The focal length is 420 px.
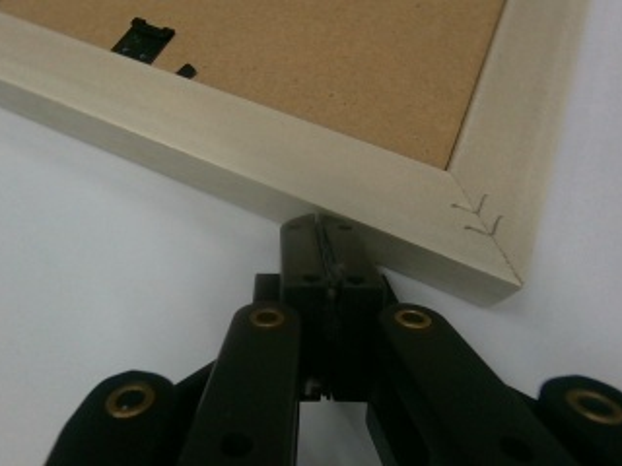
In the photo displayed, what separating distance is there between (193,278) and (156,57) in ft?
0.272

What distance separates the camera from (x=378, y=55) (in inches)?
5.89

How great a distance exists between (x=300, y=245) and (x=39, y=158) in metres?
0.095

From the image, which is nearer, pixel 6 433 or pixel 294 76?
pixel 6 433

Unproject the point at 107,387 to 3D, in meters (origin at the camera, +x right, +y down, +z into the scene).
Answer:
(-0.028, 0.022, 0.057)

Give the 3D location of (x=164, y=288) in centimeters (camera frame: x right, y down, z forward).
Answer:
(-4.0, 1.5, 11.1)

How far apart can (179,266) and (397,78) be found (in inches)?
3.75

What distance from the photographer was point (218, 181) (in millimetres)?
116

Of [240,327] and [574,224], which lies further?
[574,224]

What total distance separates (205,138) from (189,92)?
0.017 metres

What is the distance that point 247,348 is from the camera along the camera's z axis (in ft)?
0.210

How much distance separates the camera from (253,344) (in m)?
0.065

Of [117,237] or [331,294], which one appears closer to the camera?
[331,294]

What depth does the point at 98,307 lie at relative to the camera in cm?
10.7

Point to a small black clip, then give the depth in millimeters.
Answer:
(142, 35), 145 millimeters

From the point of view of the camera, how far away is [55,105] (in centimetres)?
11.6

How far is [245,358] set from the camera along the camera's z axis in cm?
6.2

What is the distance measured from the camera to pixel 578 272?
0.395ft
